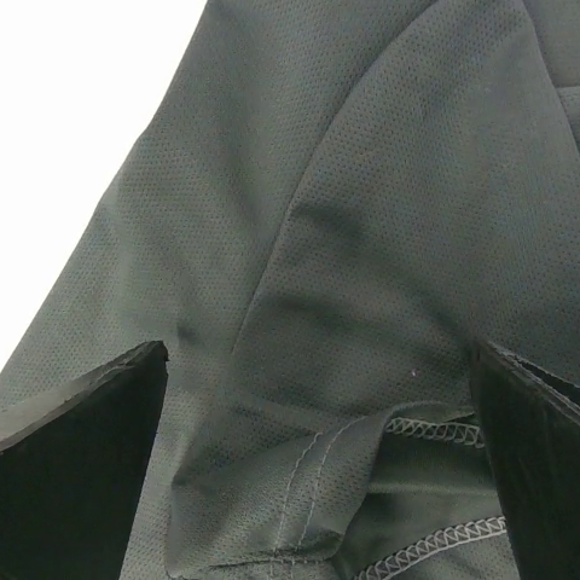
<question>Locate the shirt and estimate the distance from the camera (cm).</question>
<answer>column 440, row 218, 14.9 centimetres</answer>
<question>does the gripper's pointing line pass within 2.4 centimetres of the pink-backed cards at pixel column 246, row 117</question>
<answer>This photo doesn't show any pink-backed cards.</answer>
